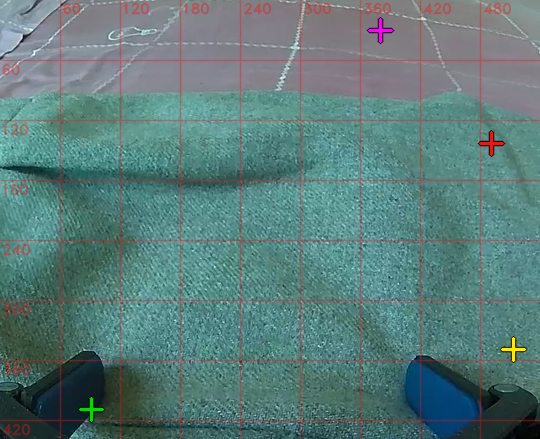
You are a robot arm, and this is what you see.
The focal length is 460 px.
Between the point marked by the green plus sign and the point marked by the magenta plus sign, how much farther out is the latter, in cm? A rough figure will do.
37
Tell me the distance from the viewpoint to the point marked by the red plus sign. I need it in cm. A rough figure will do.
22
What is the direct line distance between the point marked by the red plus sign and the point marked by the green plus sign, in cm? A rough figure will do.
22
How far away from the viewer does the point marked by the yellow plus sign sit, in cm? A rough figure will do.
14
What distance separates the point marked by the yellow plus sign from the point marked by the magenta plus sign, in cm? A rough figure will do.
43
